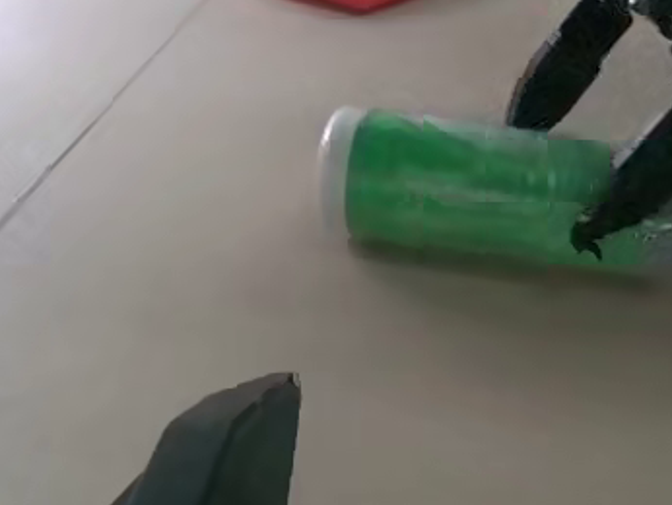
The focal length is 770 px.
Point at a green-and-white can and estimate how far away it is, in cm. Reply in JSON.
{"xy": [420, 183], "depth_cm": 28.3}
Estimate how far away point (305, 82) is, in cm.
39.9
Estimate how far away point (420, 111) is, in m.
0.378
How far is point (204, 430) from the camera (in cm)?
7.6
